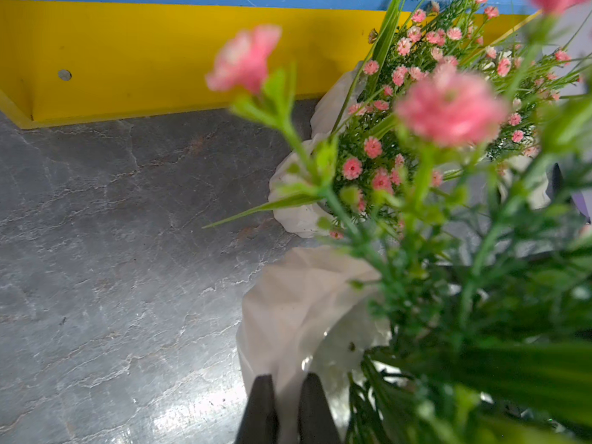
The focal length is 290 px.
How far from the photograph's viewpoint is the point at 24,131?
23.7 cm

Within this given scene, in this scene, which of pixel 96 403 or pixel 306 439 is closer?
pixel 306 439

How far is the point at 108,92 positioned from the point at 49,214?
11.6 centimetres

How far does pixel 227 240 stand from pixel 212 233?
0.058 ft

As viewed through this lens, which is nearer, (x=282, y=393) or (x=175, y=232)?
(x=282, y=393)

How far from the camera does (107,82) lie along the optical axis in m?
0.260

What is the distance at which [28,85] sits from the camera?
232 mm

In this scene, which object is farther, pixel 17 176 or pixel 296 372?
pixel 17 176

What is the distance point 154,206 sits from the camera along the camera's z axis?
272mm

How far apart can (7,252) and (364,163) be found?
0.288m

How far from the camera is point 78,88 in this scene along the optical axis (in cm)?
24.9

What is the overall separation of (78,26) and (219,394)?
13.75 inches

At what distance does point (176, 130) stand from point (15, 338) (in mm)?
217

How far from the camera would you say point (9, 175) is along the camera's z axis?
0.228 metres

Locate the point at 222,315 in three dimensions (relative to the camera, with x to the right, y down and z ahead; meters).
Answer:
(-0.075, 0.089, 0.284)

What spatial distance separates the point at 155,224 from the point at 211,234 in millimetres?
54

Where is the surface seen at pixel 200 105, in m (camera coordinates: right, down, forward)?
(-0.100, -0.114, 0.297)

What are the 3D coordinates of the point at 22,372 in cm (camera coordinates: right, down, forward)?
(-22.0, 11.3, 21.5)

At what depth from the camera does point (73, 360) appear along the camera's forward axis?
0.229m

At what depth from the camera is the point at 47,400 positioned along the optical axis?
0.219 meters

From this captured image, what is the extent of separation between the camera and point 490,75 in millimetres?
212
